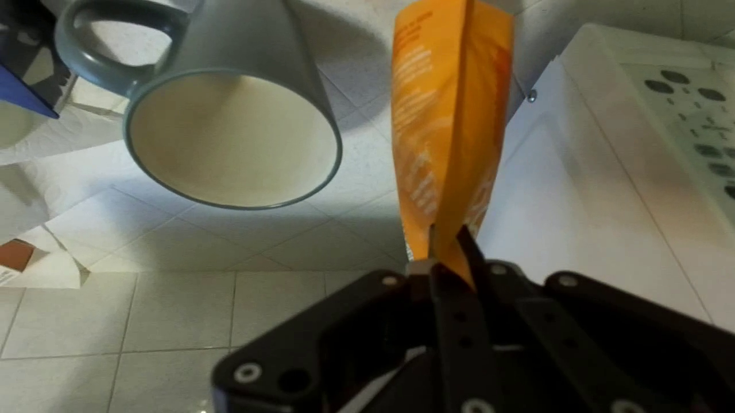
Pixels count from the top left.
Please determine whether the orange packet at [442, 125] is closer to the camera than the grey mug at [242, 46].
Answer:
yes
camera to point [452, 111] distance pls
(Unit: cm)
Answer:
13.9 centimetres
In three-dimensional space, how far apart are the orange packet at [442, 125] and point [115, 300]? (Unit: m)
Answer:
0.472 metres
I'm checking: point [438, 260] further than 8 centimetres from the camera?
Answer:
yes
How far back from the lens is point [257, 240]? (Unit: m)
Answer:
0.460 metres
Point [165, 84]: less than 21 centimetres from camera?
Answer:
yes
